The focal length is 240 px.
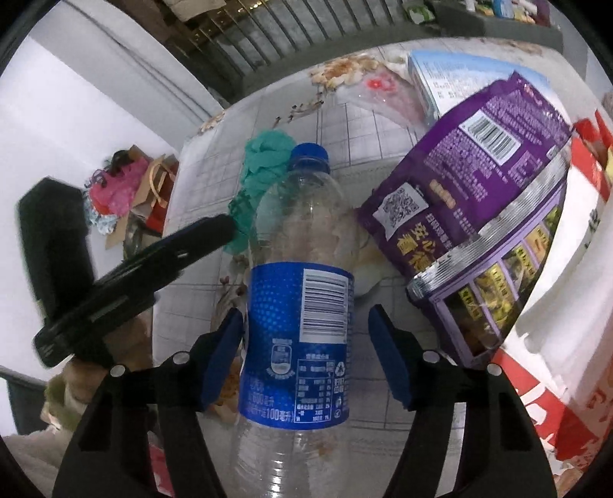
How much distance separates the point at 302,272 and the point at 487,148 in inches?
5.02

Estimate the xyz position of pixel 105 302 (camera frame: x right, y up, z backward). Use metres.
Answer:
(-0.091, -0.022, -0.078)

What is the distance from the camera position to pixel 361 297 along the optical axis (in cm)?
15.3

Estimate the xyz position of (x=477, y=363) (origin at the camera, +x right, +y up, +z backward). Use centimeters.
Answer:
(8.4, -5.3, -8.2)

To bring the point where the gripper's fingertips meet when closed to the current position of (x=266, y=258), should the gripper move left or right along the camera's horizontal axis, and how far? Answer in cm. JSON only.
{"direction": "left", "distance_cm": 2.1}

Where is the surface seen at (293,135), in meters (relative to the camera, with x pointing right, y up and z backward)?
(-0.013, 0.136, -0.245)

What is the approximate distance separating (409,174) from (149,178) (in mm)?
1087

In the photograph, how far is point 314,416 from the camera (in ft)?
0.286

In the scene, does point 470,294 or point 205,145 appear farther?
point 205,145

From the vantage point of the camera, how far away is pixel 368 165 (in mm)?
185

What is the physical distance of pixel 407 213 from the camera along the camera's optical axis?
124 mm

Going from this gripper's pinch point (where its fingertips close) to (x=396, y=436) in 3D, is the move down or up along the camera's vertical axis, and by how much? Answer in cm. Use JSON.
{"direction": "down", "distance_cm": 7.8}

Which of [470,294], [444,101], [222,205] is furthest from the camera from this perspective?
[222,205]

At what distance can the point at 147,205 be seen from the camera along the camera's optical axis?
88.0 centimetres

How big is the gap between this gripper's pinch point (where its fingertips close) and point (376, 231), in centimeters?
6.8

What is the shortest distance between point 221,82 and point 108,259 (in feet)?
6.043

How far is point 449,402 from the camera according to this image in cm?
5.1

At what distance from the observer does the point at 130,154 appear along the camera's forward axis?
881mm

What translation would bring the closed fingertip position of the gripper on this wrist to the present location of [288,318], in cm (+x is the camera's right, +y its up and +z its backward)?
(-0.8, 0.8, 2.6)

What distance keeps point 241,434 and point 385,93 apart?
361 mm

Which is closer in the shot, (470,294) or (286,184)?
(470,294)

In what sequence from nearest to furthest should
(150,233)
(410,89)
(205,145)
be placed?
(410,89) → (205,145) → (150,233)

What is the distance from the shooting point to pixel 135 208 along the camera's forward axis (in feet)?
2.862

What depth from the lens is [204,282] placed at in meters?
0.231

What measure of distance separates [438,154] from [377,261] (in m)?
0.081

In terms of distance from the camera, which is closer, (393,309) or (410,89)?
(393,309)

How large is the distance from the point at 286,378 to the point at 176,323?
19.8 cm
